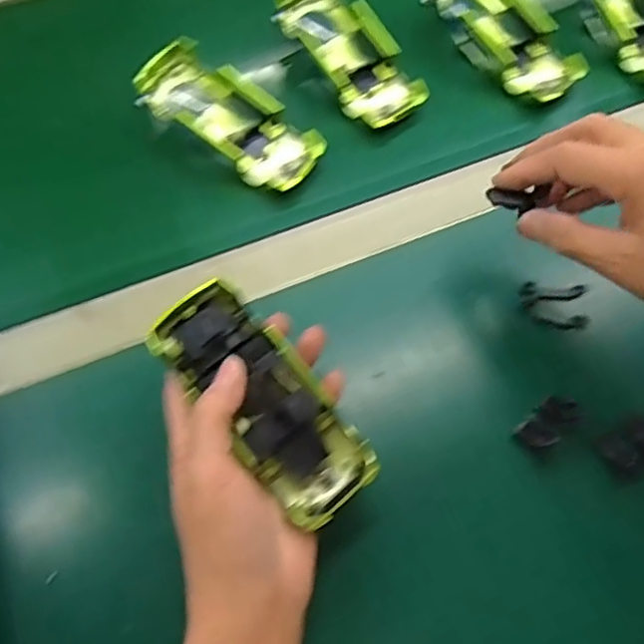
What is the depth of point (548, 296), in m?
0.384
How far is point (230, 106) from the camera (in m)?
0.425
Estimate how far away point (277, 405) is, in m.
0.302
